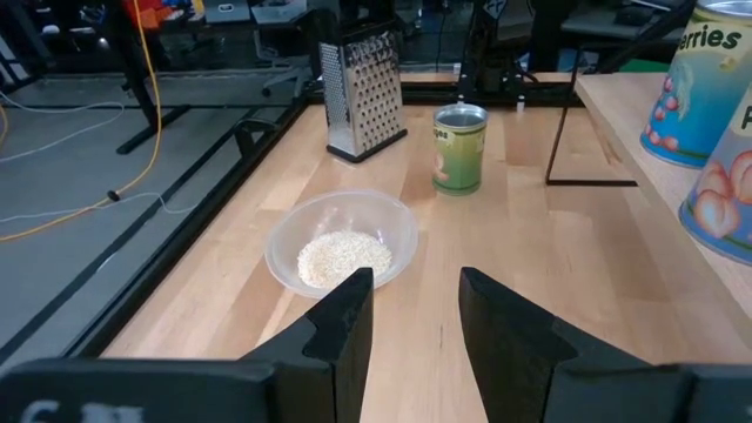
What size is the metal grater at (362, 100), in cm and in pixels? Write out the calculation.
Physical size ≈ 16.7 cm
Opposite edges: (357, 40), (368, 155)
Size in the image = √((368 - 357)² + (155 - 40)²) = 116 px
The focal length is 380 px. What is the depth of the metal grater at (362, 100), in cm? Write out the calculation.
Depth = focal length · physical size / size in the image = 380 · 16.7 / 116 = 54.7 cm
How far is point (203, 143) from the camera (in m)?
2.62
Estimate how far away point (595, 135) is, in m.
0.59
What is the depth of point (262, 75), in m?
3.55
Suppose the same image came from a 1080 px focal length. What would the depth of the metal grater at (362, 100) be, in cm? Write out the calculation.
Depth = focal length · physical size / size in the image = 1080 · 16.7 / 116 = 155.5 cm
